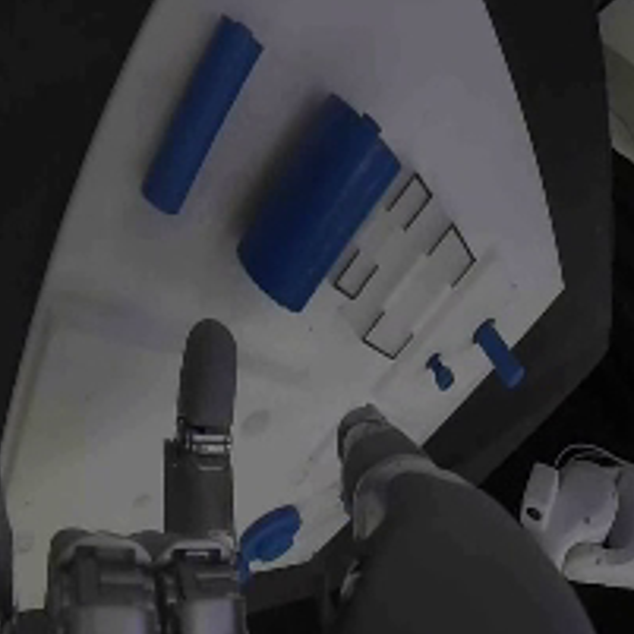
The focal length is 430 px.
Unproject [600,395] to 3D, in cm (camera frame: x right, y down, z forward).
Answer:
(88.4, 13.2, 118.3)

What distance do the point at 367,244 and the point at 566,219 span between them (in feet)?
0.685

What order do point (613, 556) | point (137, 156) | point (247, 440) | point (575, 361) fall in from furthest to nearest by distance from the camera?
point (575, 361), point (613, 556), point (247, 440), point (137, 156)

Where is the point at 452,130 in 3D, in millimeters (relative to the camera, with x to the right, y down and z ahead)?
(63, -71, 197)

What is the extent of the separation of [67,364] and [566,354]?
581 millimetres

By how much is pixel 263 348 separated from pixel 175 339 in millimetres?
52

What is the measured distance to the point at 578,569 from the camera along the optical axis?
0.420 meters

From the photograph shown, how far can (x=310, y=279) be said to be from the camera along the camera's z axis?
0.516ft

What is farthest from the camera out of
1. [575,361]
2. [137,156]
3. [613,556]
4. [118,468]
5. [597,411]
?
[597,411]

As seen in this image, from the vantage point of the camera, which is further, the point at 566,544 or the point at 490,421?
the point at 490,421

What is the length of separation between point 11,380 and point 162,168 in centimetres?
9.2

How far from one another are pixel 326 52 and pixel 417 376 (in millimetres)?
215

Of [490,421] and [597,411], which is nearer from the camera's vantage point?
[490,421]

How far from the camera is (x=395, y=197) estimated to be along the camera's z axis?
19.4 cm

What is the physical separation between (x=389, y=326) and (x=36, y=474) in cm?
18.3

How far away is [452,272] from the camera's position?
9.18 inches

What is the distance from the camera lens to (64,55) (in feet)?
0.333

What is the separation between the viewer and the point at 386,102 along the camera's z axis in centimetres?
16.9

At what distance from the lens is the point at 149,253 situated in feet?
0.484

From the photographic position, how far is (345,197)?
14.6 centimetres

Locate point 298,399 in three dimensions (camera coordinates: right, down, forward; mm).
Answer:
(-11, 37, 240)

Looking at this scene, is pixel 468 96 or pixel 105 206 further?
pixel 468 96

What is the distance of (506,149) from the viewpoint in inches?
8.87
